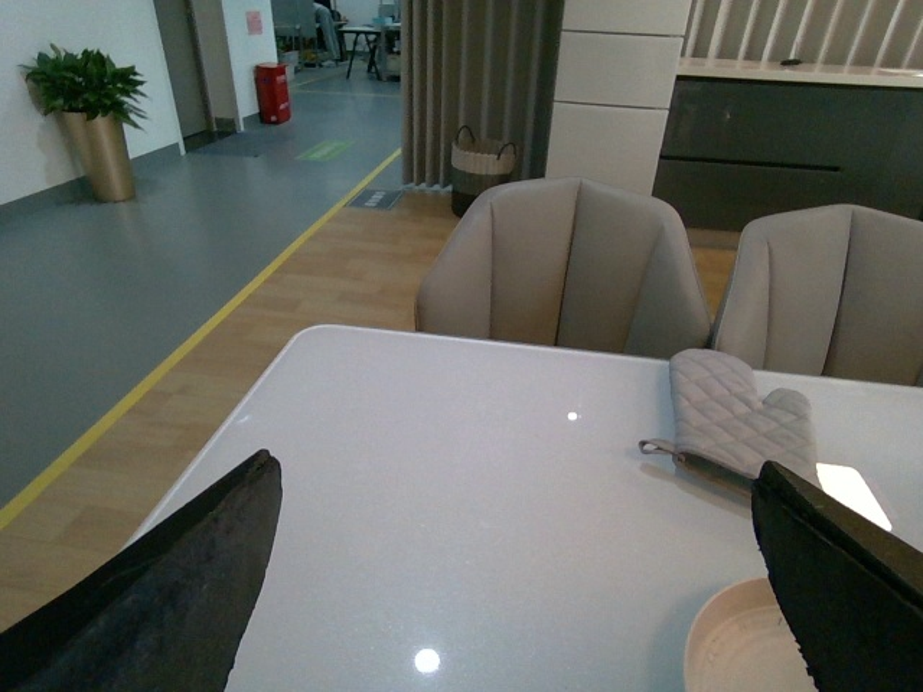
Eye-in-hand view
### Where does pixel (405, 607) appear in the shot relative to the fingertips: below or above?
Below.

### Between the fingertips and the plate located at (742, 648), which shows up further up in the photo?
The fingertips.

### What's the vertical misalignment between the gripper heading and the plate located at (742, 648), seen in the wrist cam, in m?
0.334 m down.

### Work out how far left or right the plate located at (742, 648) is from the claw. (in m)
0.202 m right.

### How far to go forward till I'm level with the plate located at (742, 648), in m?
0.181 m.

